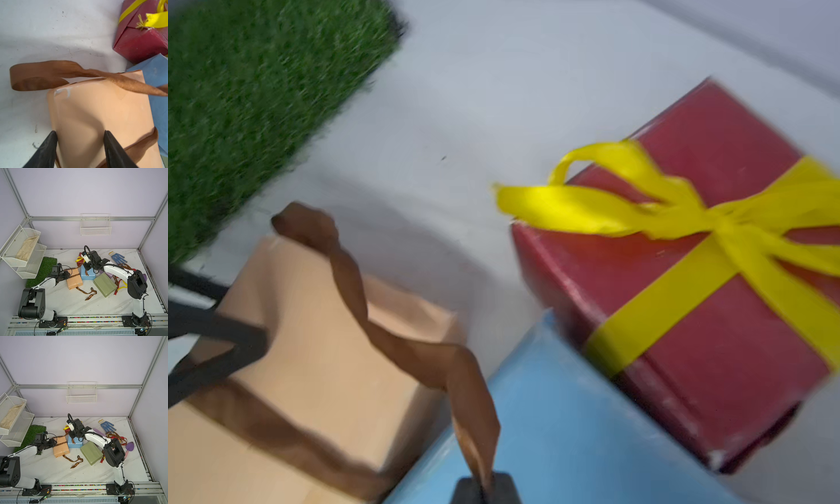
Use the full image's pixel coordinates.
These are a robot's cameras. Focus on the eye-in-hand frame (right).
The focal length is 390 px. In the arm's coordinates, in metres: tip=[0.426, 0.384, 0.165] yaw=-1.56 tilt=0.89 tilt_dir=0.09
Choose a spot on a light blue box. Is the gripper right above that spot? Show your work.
Light blue box: at (621, 478)
Spot straight below the gripper: (481, 497)
Offset right in the picture: about 0.048 m
Offset up in the picture: about 0.002 m
Picture right, in the arm's axes = (cos(yaw), sin(yaw)) = (cos(-1.56), sin(-1.56)) = (0.011, -1.000)
Picture up, in the arm's axes = (-sin(yaw), cos(yaw)) = (1.000, 0.011)
Move = offset right * picture right + offset up * picture up = 0.048 * (0.011, -1.000) + 0.002 * (1.000, 0.011) = (0.003, -0.048) m
Target = tip + move = (0.426, 0.384) + (0.003, -0.048) = (0.429, 0.336) m
Distance to move = sqrt(0.003^2 + (-0.048)^2) = 0.048 m
Lined up (within 0.02 m)? 0.048 >= 0.02, so no
